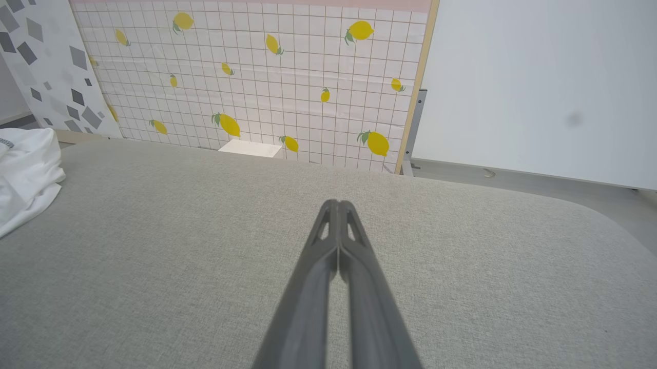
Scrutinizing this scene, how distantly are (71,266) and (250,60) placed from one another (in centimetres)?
79.6

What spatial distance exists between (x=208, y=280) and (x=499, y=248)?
331 millimetres

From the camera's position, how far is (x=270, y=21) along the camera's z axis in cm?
78.8

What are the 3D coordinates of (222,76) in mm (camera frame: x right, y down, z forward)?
(-386, -388, 910)

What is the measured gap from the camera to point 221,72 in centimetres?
90.3

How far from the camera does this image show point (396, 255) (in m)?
0.28

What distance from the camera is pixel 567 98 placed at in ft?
2.94

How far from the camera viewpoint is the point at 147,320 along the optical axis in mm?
215

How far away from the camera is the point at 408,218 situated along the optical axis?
34.1cm

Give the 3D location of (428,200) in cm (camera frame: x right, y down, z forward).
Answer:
(15.2, 2.6, 38.7)

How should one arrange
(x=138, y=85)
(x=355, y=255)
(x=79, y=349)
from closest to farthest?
(x=355, y=255)
(x=79, y=349)
(x=138, y=85)

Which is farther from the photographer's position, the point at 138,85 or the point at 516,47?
the point at 138,85

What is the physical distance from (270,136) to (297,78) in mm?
257

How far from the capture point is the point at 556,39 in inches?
32.02

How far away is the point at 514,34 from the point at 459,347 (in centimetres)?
103.2

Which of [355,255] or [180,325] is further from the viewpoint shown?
[180,325]

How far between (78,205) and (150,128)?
0.93 meters

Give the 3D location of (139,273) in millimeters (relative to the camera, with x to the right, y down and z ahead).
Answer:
(-190, 91, 249)

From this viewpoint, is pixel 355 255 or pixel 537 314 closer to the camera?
pixel 355 255

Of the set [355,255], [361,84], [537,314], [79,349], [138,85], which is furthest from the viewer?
[138,85]

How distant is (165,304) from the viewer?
0.23 metres

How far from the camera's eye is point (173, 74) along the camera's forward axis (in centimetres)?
94.0

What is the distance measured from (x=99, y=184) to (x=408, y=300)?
461mm
